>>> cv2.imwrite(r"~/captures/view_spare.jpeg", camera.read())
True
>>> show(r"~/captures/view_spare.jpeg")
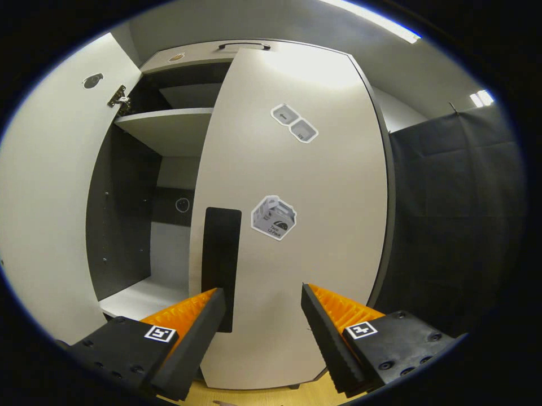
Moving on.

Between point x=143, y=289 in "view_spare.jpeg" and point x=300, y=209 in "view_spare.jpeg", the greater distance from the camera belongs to point x=143, y=289 in "view_spare.jpeg".
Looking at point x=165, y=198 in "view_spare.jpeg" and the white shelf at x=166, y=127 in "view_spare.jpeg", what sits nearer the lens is the white shelf at x=166, y=127 in "view_spare.jpeg".
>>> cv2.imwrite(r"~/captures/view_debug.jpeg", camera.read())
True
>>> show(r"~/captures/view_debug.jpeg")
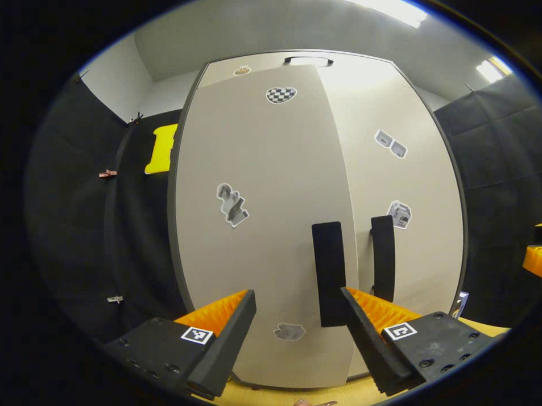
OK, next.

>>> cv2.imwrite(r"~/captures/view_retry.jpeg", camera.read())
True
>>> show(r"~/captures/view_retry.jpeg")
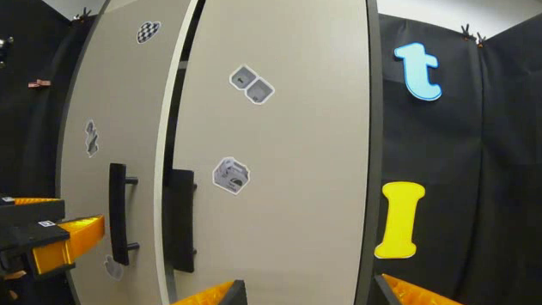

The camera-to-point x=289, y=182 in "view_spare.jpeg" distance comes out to 19.3 centimetres.
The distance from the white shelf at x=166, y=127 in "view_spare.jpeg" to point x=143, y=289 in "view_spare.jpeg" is 45.5 centimetres.
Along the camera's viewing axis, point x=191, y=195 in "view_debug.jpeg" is 23.2 centimetres out.
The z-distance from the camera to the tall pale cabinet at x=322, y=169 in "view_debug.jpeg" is 19.6 centimetres.
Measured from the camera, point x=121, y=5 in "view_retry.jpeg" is 42.4 centimetres away.
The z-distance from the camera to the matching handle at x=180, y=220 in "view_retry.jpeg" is 29.0 centimetres.
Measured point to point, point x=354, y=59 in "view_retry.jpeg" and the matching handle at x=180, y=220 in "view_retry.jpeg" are 30.8 centimetres apart.
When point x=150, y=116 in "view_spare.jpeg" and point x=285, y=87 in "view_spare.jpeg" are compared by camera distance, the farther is point x=150, y=116 in "view_spare.jpeg".
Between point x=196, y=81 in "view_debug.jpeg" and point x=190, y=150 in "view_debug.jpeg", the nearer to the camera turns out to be point x=190, y=150 in "view_debug.jpeg".
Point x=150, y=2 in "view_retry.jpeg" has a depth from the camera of 33.3 centimetres.
